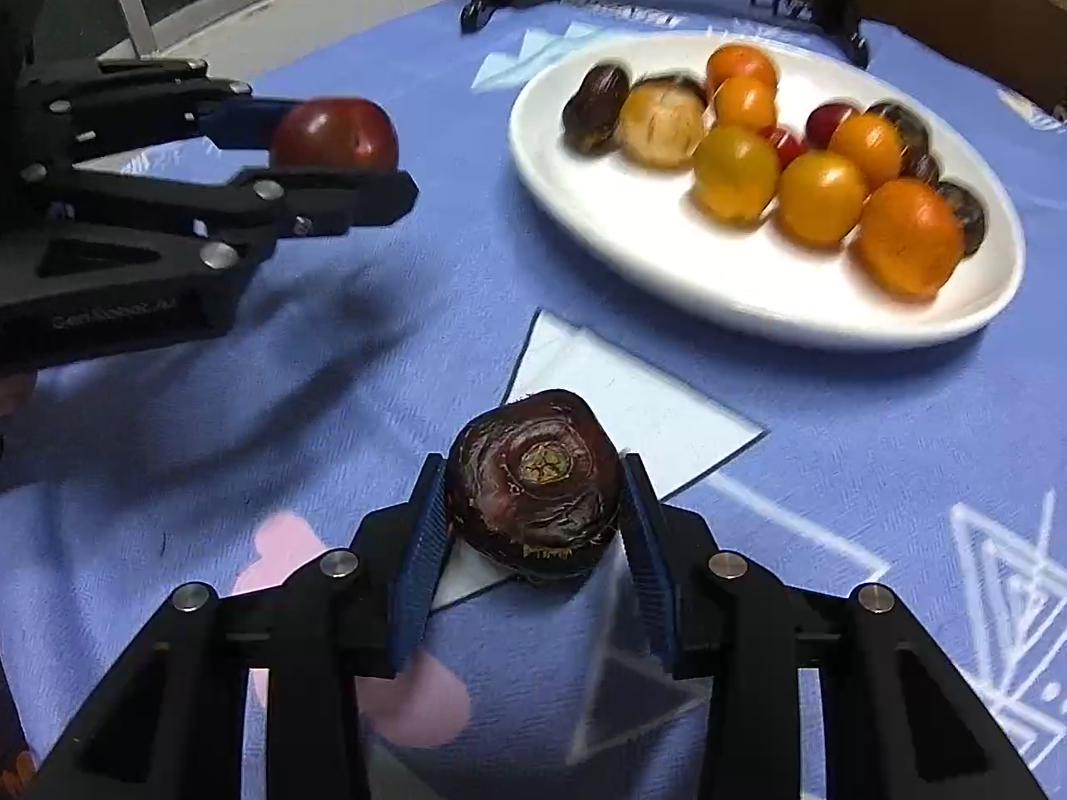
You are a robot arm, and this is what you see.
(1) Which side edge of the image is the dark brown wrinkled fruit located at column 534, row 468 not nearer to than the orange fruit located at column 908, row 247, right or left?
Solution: Right
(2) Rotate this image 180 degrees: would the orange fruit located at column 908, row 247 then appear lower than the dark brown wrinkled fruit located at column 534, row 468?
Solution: Yes
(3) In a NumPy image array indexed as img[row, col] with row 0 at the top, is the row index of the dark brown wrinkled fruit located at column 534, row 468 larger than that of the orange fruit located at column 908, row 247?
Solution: Yes
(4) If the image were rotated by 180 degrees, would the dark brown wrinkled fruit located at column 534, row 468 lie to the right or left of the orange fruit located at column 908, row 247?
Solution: Right
